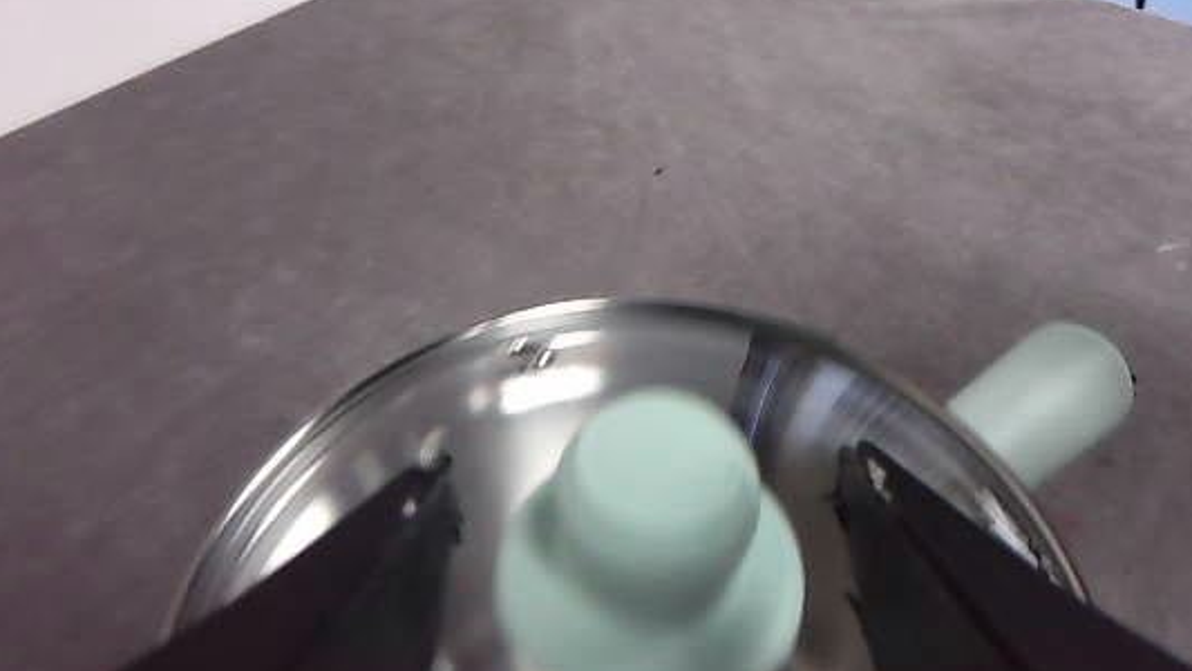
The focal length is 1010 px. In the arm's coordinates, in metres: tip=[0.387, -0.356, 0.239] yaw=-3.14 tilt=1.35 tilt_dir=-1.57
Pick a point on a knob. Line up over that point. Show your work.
Knob: pixel (658, 560)
Where the gripper would land: (654, 558)
Error right in the picture ≈ 0.000 m
Error up in the picture ≈ 0.000 m
Picture right, in the arm's axes = (cos(yaw), sin(yaw)) = (cos(-3.14), sin(-3.14)) = (-1.000, -0.002)
Picture up, in the arm's axes = (-sin(yaw), cos(yaw)) = (0.002, -1.000)
Move = error right * picture right + error up * picture up = 0.000 * (-1.000, -0.002) + 0.000 * (0.002, -1.000) = (0.000, 0.000) m
New position = tip + move = (0.387, -0.356) + (0.000, 0.000) = (0.387, -0.356) m
Length of the move = sqrt(0.000^2 + 0.000^2) = 0.000 m
Already lined up (within 0.02 m)? 0.000 < 0.02, so yes
